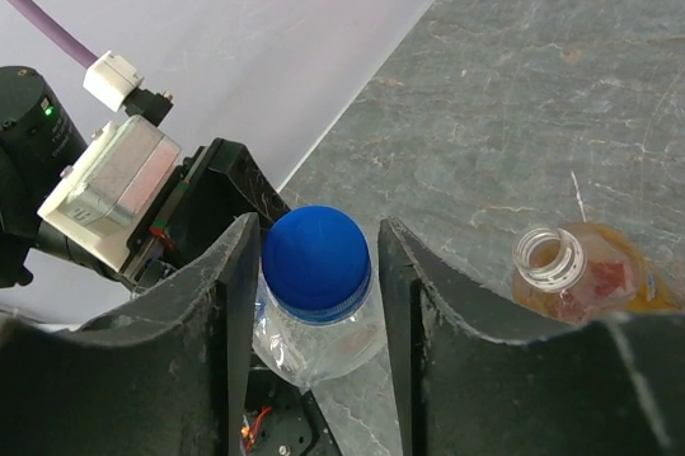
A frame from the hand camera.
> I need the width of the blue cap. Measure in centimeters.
approximately 2.8 cm
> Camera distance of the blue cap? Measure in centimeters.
approximately 13.3 cm
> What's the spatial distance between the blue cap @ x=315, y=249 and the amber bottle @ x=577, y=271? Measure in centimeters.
approximately 15.5 cm
